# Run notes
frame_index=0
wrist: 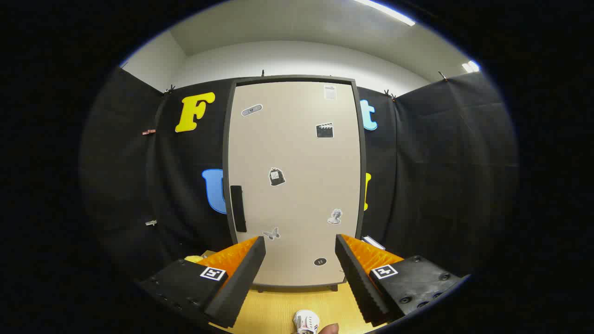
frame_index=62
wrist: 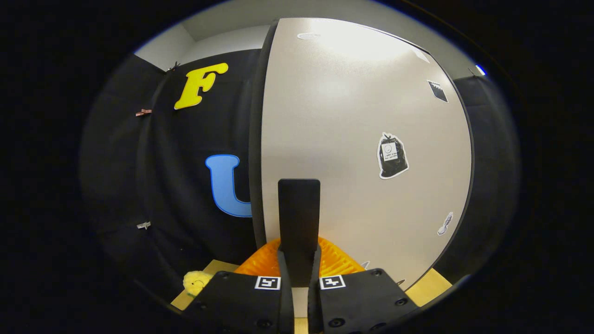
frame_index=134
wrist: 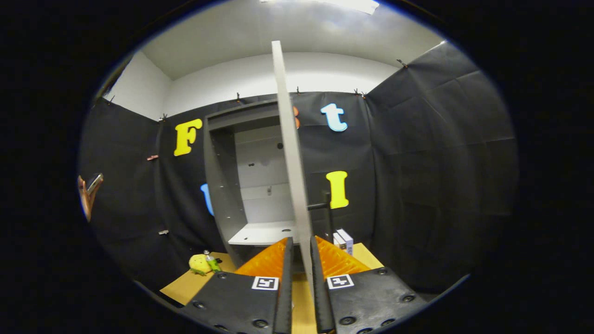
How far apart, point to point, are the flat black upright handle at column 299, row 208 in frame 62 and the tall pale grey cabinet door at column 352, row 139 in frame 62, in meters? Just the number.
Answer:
0.094
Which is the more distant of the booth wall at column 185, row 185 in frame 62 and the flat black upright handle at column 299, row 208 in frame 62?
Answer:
booth wall
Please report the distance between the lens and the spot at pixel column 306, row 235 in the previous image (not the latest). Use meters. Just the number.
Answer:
0.110
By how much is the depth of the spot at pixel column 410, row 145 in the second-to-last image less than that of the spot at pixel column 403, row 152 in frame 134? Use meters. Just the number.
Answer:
0.688
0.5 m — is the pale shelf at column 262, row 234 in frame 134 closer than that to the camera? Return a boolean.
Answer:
false
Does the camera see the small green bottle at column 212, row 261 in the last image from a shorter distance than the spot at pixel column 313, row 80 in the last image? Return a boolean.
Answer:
true
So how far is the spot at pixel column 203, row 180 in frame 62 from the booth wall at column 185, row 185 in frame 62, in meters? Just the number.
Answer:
0.111
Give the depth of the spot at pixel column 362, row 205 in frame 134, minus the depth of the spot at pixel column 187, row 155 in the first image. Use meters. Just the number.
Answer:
0.382
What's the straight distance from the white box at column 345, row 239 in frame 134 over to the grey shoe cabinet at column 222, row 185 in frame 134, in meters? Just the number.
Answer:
0.627
